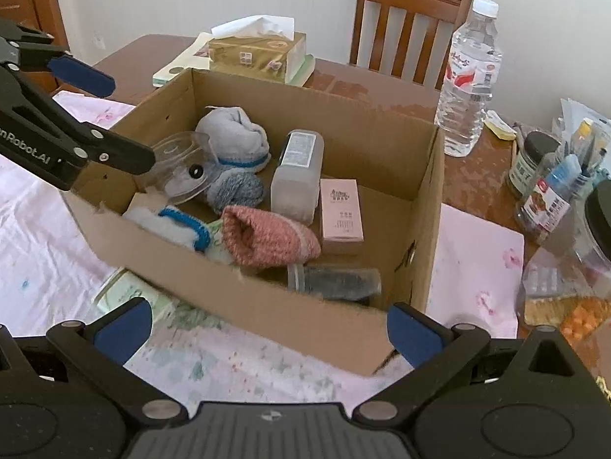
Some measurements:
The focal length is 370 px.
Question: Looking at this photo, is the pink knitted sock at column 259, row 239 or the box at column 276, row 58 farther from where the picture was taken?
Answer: the box

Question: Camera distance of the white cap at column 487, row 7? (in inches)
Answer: approximately 12.7 in

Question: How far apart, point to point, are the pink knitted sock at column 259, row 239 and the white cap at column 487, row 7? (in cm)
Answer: approximately 37.2 cm

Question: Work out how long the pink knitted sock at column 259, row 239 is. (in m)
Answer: approximately 0.088 m

